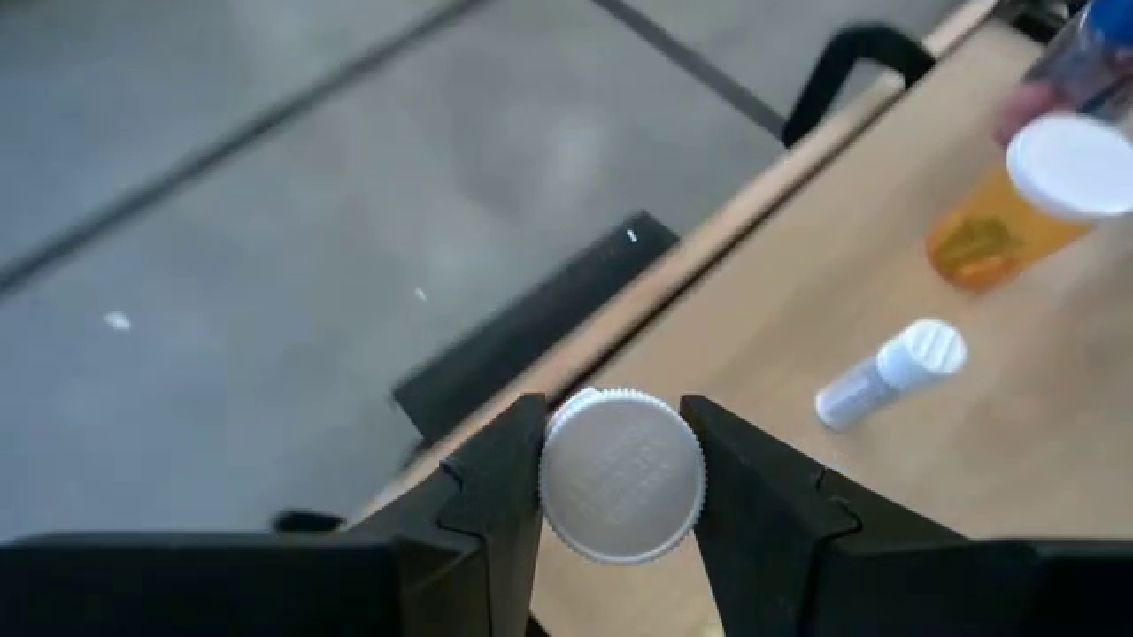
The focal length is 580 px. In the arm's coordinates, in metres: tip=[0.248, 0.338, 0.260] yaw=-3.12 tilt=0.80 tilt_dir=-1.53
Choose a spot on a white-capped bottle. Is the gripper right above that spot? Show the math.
White-capped bottle: pixel (620, 476)
Going straight down, the gripper lands at: (623, 422)
Offset right in the image ≈ -0.002 m
Offset up in the image ≈ -0.013 m
Image right, in the arm's axes = (cos(yaw), sin(yaw)) = (cos(-3.12), sin(-3.12)) = (-1.000, -0.022)
Image up, in the arm's axes = (-sin(yaw), cos(yaw)) = (0.022, -1.000)
Move = offset right × image right + offset up × image up = -0.002 × (-1.000, -0.022) + (-0.013) × (0.022, -1.000) = (0.002, 0.013) m
Target = tip + move = (0.248, 0.338) + (0.002, 0.013) = (0.250, 0.351) m
Distance to move = √(0.002² + 0.013²) = 0.013 m
Lined up (within 0.02 m)? 0.013 < 0.02, so yes
